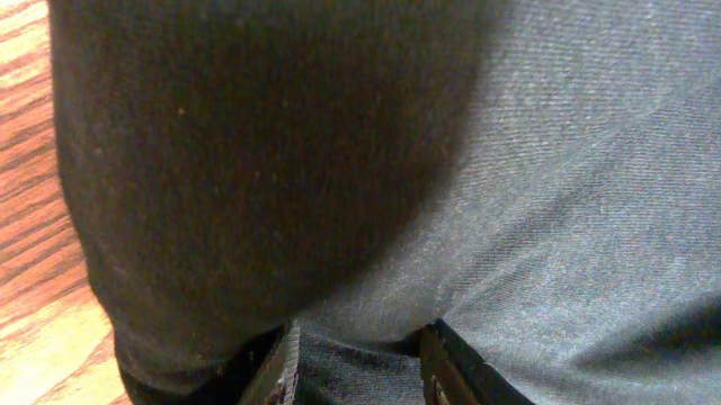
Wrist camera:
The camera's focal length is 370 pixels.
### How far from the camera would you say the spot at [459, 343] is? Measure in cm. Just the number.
7.5

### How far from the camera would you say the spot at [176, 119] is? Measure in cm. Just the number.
7.4

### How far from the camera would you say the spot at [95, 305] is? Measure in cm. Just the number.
9.9

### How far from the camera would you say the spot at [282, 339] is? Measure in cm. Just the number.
8.0

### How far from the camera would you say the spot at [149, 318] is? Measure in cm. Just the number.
9.0

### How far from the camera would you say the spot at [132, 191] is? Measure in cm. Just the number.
7.9

